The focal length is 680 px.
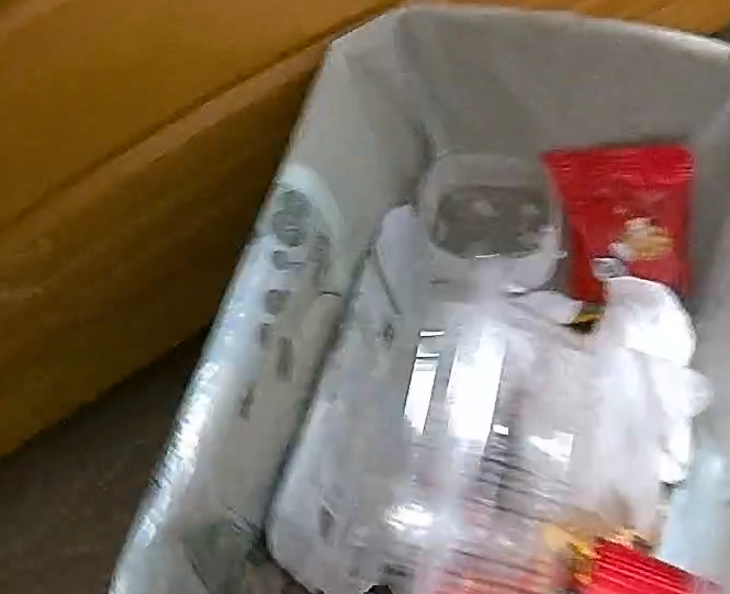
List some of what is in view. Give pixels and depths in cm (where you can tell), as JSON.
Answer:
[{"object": "bin among red snack wrappers", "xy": [618, 221], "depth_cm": 32.7}, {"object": "clear plastic clamshell container", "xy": [448, 468]}]

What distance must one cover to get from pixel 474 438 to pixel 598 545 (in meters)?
0.08

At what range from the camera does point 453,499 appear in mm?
297

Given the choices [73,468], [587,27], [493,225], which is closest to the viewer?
[587,27]

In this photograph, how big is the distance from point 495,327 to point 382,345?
0.188ft

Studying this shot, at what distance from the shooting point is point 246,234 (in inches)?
13.54

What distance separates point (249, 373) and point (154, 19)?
0.450 ft

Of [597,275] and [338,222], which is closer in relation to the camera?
[338,222]

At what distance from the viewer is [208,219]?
32.1 cm

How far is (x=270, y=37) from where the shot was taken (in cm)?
26.8

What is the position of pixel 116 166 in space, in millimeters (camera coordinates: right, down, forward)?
(-100, -57, 267)

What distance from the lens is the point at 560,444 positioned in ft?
0.98

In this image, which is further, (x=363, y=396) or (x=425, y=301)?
(x=425, y=301)

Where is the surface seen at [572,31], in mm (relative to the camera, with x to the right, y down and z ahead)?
(96, -117, 271)

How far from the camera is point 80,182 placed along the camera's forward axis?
0.26m

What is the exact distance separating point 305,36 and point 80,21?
9.8cm

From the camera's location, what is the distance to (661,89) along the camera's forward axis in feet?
0.91

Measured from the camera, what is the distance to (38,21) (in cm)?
20.4
